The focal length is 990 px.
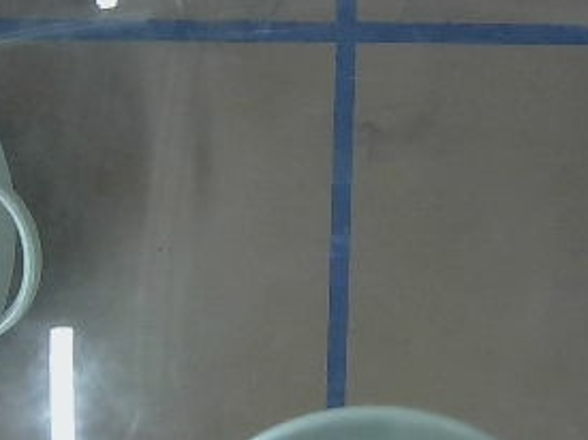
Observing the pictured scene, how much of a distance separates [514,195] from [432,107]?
0.06 meters

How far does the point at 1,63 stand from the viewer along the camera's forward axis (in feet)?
1.57

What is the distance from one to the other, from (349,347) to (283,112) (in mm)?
126

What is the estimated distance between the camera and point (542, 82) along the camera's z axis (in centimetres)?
49.1

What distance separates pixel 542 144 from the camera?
1.628 ft

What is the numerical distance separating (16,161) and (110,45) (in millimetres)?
74

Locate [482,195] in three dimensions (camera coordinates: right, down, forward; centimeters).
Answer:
(9.5, -1.2, 50.0)

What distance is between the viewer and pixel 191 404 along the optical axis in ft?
1.68

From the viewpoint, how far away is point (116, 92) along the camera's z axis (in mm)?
488

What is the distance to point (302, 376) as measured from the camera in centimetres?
51.4

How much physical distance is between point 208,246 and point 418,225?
4.21 inches

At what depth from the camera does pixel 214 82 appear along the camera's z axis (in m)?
0.49

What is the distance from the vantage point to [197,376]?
512mm

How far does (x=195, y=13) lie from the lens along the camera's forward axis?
0.48m

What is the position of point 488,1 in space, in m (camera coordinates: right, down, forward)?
(0.095, -0.107, 0.485)

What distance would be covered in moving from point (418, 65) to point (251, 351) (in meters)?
0.17

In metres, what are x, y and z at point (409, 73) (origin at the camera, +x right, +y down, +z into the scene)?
(0.057, -0.072, 0.490)

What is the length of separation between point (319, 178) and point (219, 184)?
0.166 feet
